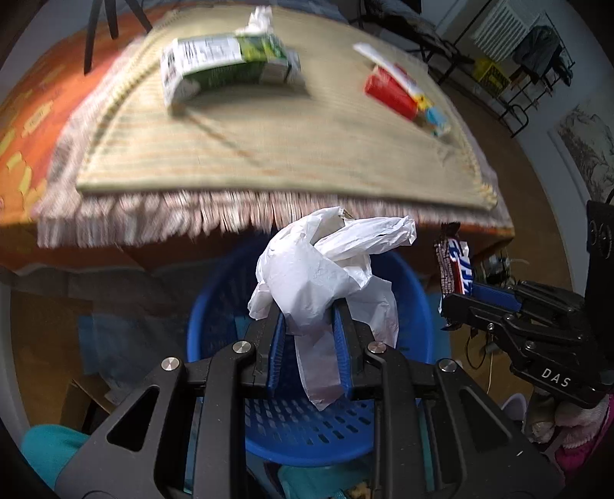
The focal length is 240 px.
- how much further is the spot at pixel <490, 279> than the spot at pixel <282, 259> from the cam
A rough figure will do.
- 53 centimetres
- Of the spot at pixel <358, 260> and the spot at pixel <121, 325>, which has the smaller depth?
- the spot at pixel <358, 260>
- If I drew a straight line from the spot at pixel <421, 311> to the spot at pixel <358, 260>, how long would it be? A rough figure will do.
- 17 centimetres
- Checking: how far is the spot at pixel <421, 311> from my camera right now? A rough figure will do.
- 24 centimetres
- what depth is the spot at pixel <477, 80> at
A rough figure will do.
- 127 centimetres
